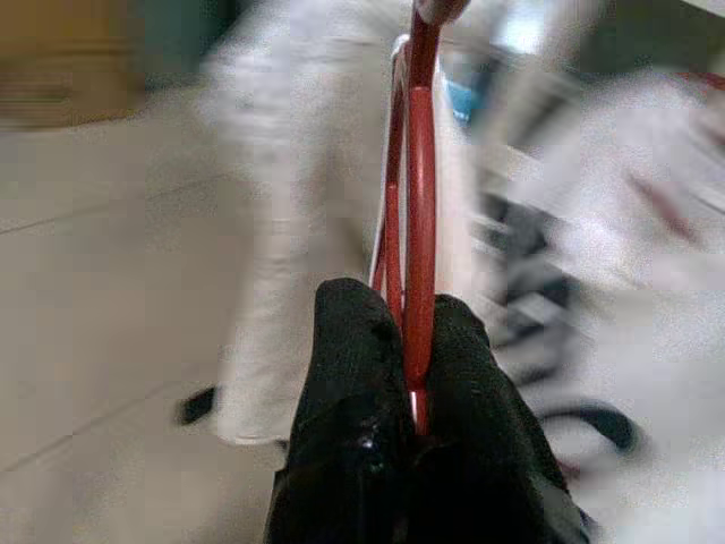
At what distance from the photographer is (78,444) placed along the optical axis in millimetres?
796

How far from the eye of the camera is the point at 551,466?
0.062 m

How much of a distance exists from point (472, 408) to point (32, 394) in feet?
3.255

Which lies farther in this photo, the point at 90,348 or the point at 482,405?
the point at 90,348

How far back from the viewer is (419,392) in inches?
2.65

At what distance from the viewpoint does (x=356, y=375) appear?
2.52 inches

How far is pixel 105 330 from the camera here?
0.870 metres

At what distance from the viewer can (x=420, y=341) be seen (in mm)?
69

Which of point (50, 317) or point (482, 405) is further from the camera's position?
point (50, 317)

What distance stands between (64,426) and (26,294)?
274mm

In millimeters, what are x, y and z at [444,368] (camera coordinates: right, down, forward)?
(12, 15, 67)

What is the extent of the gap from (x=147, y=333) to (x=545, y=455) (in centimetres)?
93.4

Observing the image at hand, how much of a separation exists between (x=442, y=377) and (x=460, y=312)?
17 mm

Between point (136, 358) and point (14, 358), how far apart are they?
0.215 m

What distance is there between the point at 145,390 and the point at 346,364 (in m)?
0.892

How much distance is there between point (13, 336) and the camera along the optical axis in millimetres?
844

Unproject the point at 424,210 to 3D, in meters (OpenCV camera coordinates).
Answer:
(0.010, -0.010, 0.074)

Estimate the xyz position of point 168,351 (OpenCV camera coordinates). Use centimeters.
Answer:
(-37.2, 15.6, 86.9)

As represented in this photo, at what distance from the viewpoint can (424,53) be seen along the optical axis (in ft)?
0.255

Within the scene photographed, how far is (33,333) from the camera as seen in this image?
0.850 m
